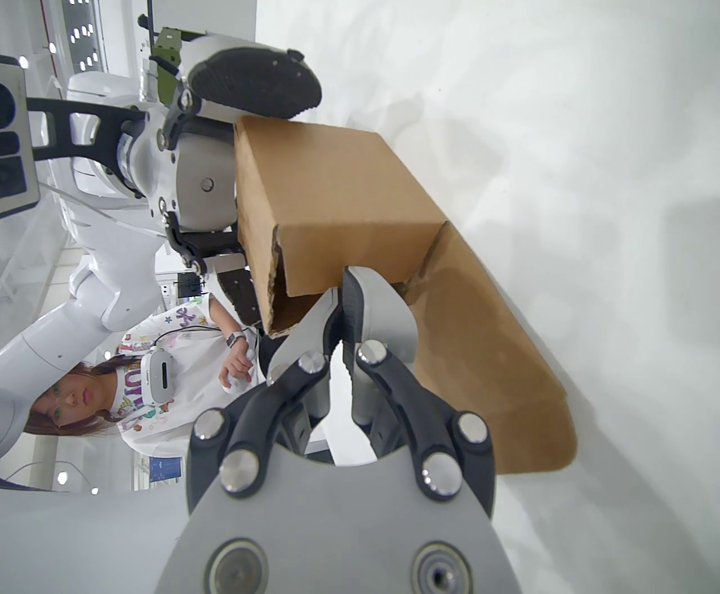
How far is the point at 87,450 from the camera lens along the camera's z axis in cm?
326.0

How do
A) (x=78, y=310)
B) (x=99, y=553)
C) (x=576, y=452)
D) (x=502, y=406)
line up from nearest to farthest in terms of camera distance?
(x=576, y=452) → (x=502, y=406) → (x=99, y=553) → (x=78, y=310)

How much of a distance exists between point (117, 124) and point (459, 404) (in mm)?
270

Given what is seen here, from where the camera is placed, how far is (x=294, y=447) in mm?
79

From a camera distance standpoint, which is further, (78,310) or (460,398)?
(78,310)

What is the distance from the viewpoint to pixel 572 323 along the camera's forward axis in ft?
0.287

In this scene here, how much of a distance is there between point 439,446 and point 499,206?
0.288 feet

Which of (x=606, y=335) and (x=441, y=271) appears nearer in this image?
(x=606, y=335)

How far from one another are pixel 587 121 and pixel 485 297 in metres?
0.067

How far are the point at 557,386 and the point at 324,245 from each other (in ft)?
0.322

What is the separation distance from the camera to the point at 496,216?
10.5cm

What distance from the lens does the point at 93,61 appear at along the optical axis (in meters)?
3.902

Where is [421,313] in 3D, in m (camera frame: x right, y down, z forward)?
(0.032, 0.008, 0.146)

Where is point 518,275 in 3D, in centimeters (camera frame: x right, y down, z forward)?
(5.9, -0.8, 10.1)

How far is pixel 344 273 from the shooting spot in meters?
0.118

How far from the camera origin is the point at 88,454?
10.654 feet

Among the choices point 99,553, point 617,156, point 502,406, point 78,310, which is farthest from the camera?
point 78,310

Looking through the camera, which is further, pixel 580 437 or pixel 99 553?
pixel 99 553

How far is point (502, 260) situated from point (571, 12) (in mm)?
80

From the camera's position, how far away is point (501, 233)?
104mm

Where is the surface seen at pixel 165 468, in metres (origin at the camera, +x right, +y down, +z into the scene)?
(-2.872, 2.536, 3.759)

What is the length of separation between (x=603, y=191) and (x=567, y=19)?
2.12 inches

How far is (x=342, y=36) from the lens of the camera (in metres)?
0.170
